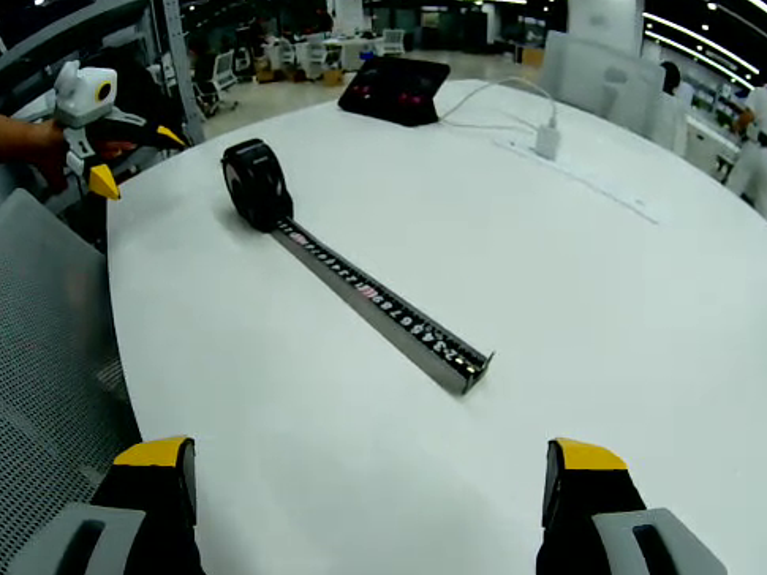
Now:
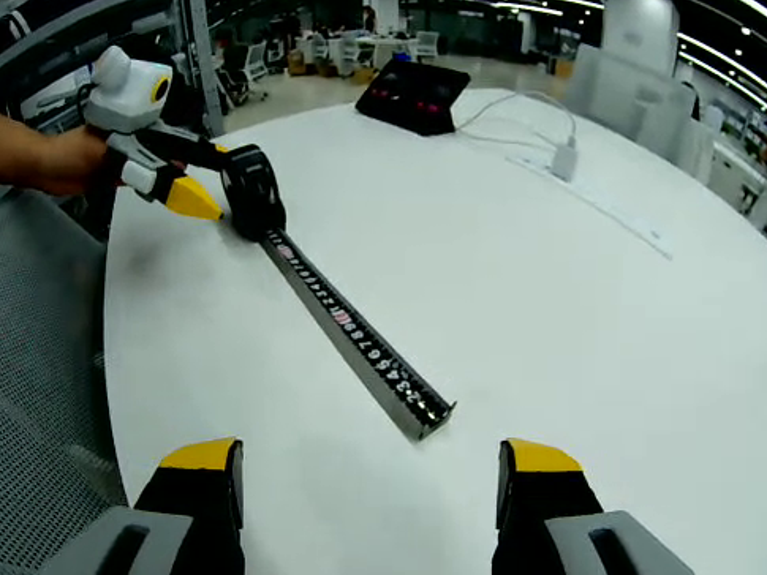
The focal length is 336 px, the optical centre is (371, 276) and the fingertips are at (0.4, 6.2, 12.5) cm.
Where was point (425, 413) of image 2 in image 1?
[464, 367]
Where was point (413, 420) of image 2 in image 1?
[453, 376]
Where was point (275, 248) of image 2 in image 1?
[288, 237]
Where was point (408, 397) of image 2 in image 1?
[446, 355]
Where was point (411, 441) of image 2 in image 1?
[454, 396]
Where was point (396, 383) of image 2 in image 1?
[431, 344]
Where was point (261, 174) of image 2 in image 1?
[268, 165]
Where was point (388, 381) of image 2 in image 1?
[424, 343]
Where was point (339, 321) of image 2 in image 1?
[366, 295]
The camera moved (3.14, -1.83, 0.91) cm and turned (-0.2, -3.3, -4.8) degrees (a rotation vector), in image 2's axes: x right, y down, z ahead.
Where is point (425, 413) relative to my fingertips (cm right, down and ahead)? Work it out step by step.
Same point in image 1: (464, 367)
Lens distortion: small
Corrected for the turn = (464, 367) rotated by (0.2, 3.3, 4.8) degrees = (477, 376)
Parallax in x = 477 − 425 = 52 px
Pixels from centre = 477 − 371 = 106 px
Depth = (focal length × move right − pixels from centre × move ahead) ÷ parallax = (336 × 3.14 − 106 × 0.91) ÷ 52 = (1055.04 − 96.46) ÷ 52 = 958.58 ÷ 52 = 18.4 cm
Right of the camera ≈ 3.2 cm
Down from the camera ≈ 8.1 cm
Offset = (right, down, depth) − fingertips = (3.2, 8.1, 18.4) − (0.4, 6.2, 12.5) = (2.8, 1.9, 5.9) cm
Between the fingers? no
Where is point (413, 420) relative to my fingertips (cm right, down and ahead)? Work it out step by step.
Same point in image 1: (453, 376)
Lens distortion: small
Corrected for the turn = (453, 376) rotated by (0.2, 3.3, 4.8) degrees = (465, 384)
Parallax in x = 465 − 413 = 52 px
Pixels from centre = 465 − 371 = 94 px
Depth = (focal length × move right − pixels from centre × move ahead) ÷ parallax = (336 × 3.14 − 94 × 0.91) ÷ 52 = (1055.04 − 85.54) ÷ 52 = 969.5 ÷ 52 = 18.6 cm
Right of the camera ≈ 2.5 cm
Down from the camera ≈ 8.7 cm
Offset = (right, down, depth) − fingertips = (2.5, 8.7, 18.6) − (0.4, 6.2, 12.5) = (2.1, 2.5, 6.1) cm
Between the fingers? no
